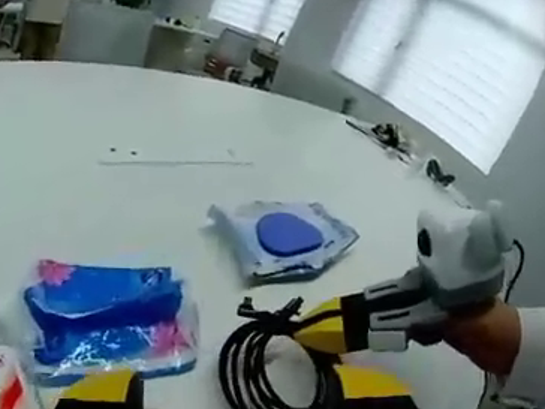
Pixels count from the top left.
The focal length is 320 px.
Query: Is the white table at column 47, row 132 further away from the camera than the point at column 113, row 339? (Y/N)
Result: Y
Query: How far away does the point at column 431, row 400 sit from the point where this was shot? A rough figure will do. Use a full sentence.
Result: The point at column 431, row 400 appears at a camera distance of 29 centimetres.
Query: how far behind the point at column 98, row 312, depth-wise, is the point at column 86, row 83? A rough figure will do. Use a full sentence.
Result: Along the optical axis, the point at column 86, row 83 is offset behind the point at column 98, row 312 by 42 centimetres.
